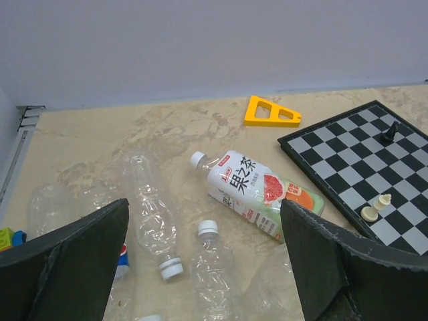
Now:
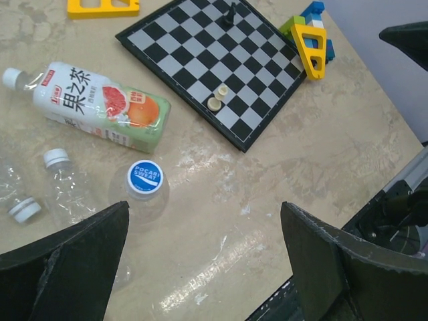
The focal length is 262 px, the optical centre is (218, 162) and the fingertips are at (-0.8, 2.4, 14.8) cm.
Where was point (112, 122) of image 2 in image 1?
[266, 207]
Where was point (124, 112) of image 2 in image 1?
[279, 199]
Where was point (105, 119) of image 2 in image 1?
[261, 202]
